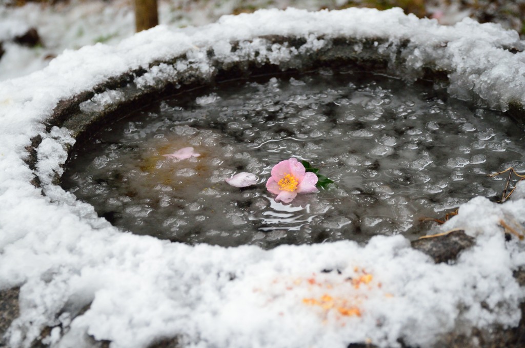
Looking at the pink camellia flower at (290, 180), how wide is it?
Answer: 2.4 inches
